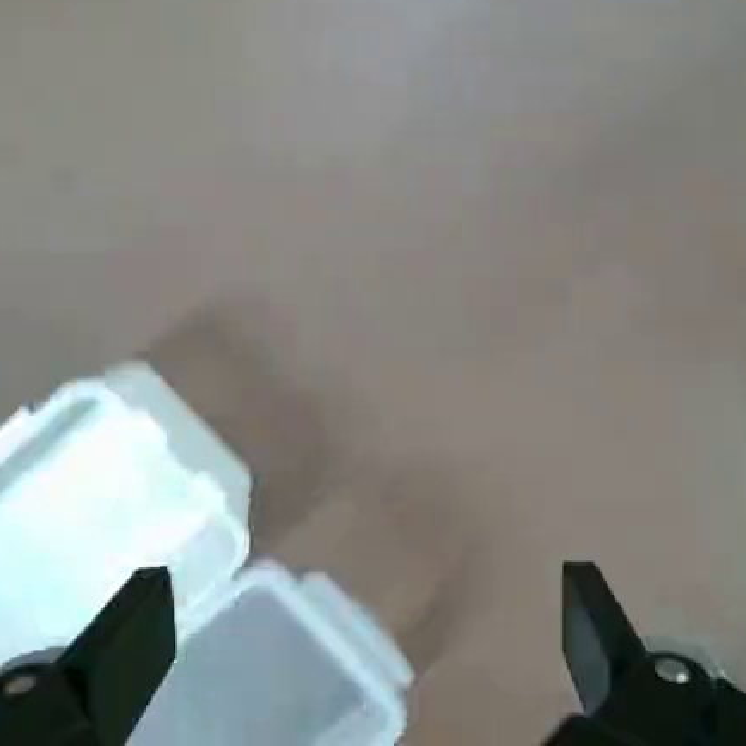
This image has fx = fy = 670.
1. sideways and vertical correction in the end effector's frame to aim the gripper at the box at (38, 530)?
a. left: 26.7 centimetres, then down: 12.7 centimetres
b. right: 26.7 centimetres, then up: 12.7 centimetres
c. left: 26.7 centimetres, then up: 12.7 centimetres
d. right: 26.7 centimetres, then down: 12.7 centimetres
a.
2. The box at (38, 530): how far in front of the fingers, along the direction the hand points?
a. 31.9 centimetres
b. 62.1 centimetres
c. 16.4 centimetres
a.
